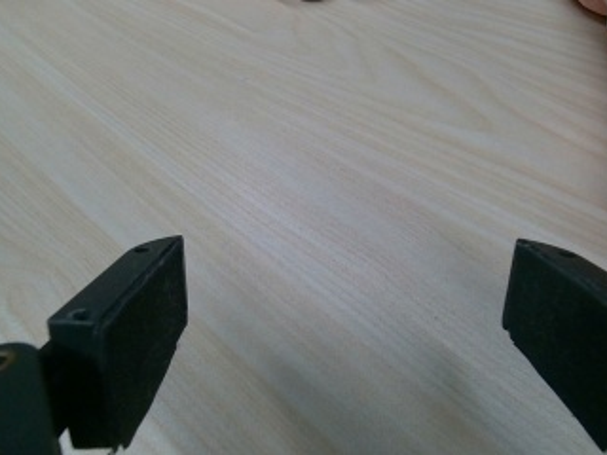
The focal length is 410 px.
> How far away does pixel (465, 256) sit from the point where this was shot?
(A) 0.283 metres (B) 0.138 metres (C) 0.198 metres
(B) 0.138 metres
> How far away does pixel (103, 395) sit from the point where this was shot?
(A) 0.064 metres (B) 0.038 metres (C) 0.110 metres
(A) 0.064 metres
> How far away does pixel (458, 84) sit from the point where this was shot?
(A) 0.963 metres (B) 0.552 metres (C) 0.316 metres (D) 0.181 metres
(D) 0.181 metres
